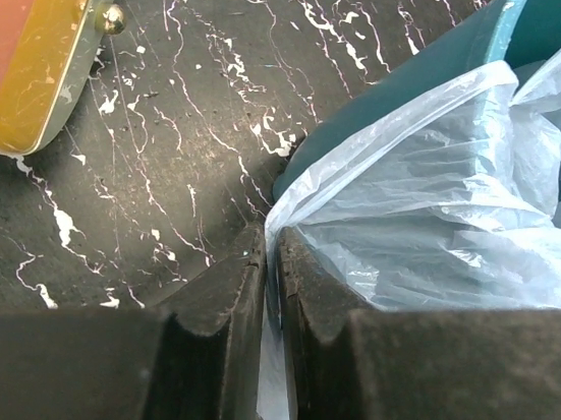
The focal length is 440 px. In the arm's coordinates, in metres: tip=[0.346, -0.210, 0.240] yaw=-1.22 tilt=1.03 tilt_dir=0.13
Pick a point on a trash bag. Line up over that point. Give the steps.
Trash bag: pixel (427, 213)
Spot straight below the gripper: (180, 234)
Offset right in the image ≈ 0.041 m
Offset up in the image ≈ 0.006 m
Image right, in the arm's axes = (cos(yaw), sin(yaw)) = (cos(-1.22), sin(-1.22)) = (0.344, -0.939)
Image up, in the arm's axes = (-sin(yaw), cos(yaw)) = (0.939, 0.344)
Move = offset right × image right + offset up × image up = 0.041 × (0.344, -0.939) + 0.006 × (0.939, 0.344) = (0.020, -0.036) m
Target = tip + move = (0.346, -0.210) + (0.020, -0.036) = (0.366, -0.246) m
Distance to move = √(0.020² + (-0.036)²) = 0.041 m
Lined up before moving (within 0.02 m)? 0.041 ≥ 0.02, so no
